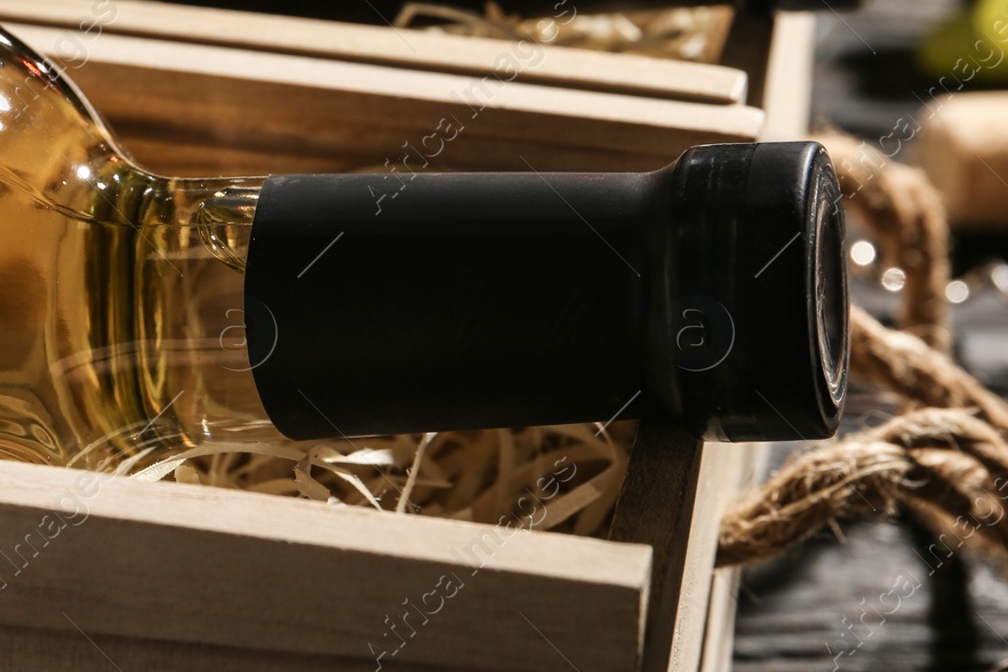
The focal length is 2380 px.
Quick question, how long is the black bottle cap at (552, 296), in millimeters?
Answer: ~60 mm
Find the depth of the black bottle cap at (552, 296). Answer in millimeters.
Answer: ~238 mm
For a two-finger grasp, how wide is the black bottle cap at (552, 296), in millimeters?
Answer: ~25 mm
